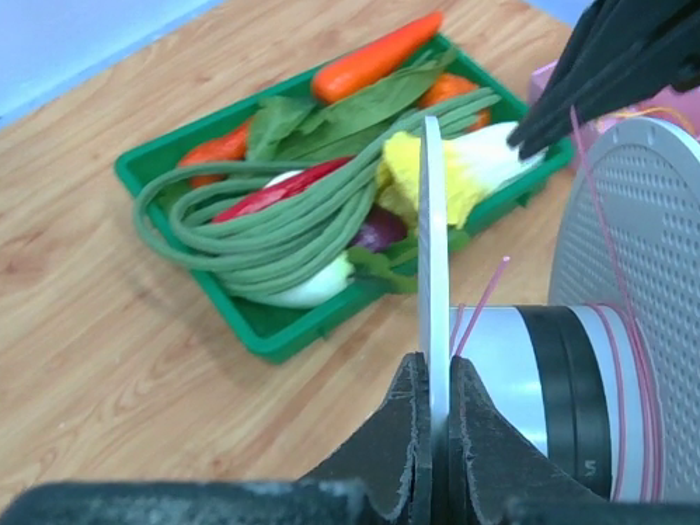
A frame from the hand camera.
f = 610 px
From where the picture was taken, the spot at pixel [445, 378] is about 112 millimetres away.
Given the spot at pixel [359, 476] and the hub at [543, 378], the farther one from the lens is the hub at [543, 378].
Subtracting the depth of the spot at pixel [176, 330] from that of the spot at pixel [277, 10] gives 250 millimetres.
Measured from the camera, the farther of the spot at pixel [317, 515] and the spot at pixel [615, 38] is the spot at pixel [615, 38].
A string stretched from the hub at [543, 378] to the spot at pixel [359, 476] would measure 92 millimetres.
Seen from the camera, the spot at pixel [365, 397] lies at a depth of 517 millimetres.
The distance separating the spot at pixel [365, 397] and the spot at pixel [176, 330] is roughly 177 millimetres.
